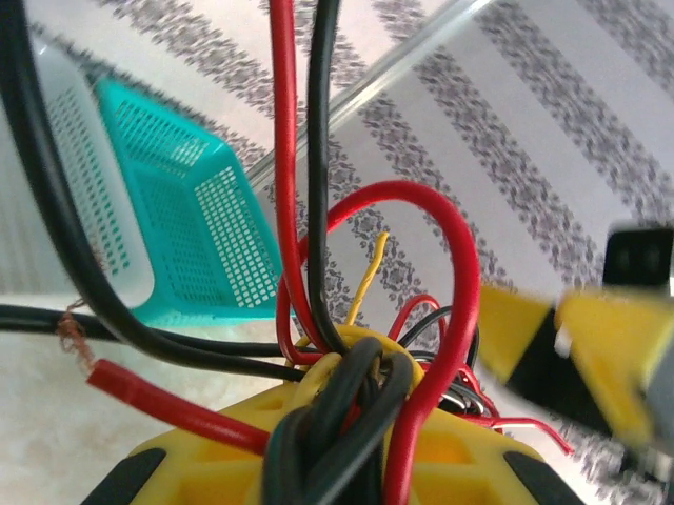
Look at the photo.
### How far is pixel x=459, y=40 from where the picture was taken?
approx. 76.6 cm

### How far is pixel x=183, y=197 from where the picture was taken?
approx. 71.5 cm

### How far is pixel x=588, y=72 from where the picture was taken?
approx. 66.7 cm

